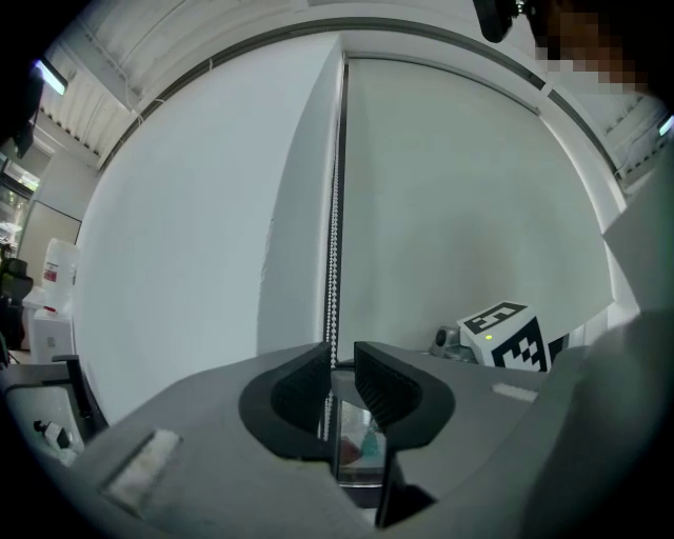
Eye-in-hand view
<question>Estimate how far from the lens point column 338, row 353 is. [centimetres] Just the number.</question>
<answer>24.4</answer>
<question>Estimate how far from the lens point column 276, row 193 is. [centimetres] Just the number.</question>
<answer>10.3</answer>
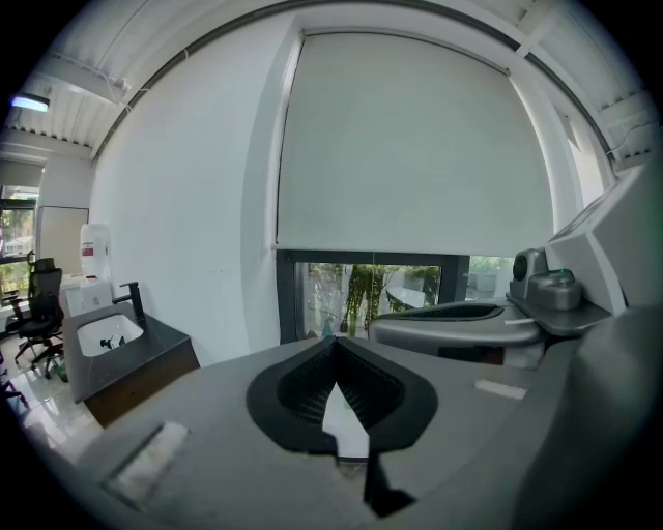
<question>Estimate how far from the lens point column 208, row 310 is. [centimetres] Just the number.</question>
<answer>43.4</answer>
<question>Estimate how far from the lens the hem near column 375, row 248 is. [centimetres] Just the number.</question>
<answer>53.0</answer>
